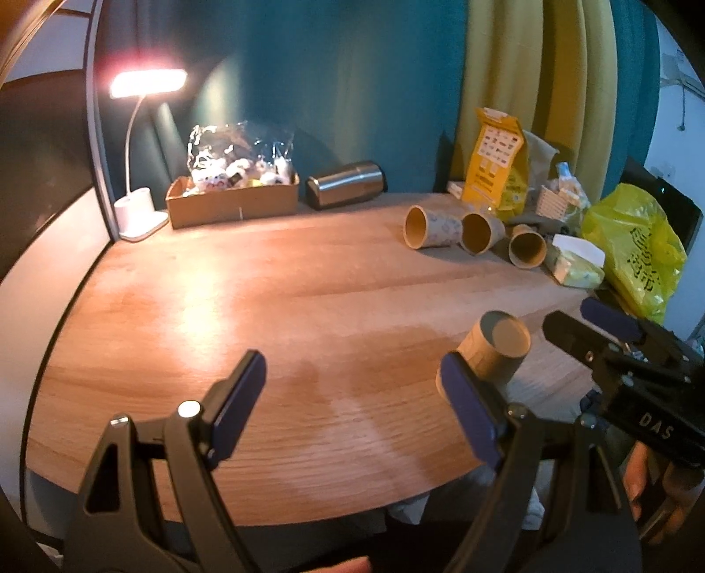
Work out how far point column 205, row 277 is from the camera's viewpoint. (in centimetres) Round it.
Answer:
~34 centimeters.
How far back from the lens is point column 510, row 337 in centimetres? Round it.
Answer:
~20 centimeters.
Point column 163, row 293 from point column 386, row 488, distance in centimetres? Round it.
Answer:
~35 centimeters.
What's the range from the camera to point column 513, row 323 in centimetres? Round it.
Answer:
~21 centimeters.
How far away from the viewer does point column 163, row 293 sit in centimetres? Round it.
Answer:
~31 centimeters.
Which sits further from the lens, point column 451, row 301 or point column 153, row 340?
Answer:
Point column 451, row 301.
